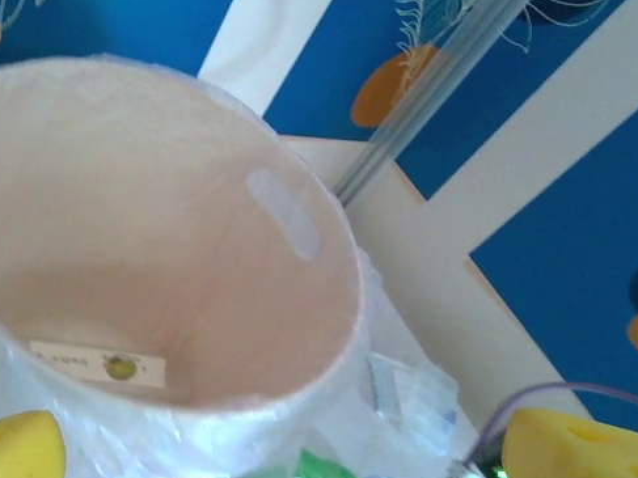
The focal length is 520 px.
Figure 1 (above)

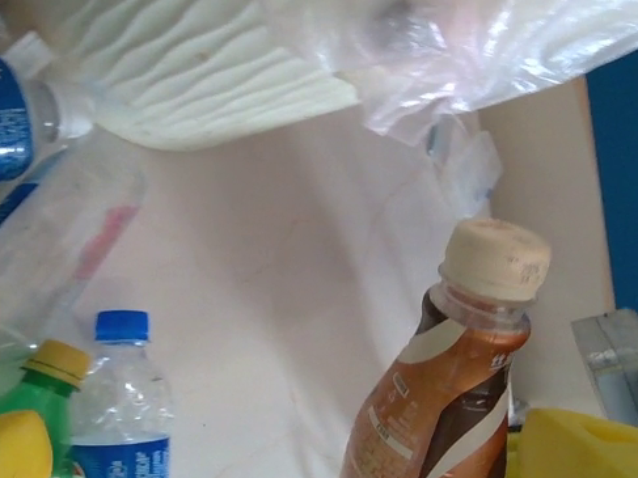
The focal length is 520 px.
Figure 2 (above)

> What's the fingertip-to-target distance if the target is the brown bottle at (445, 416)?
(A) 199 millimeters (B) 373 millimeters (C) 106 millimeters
C
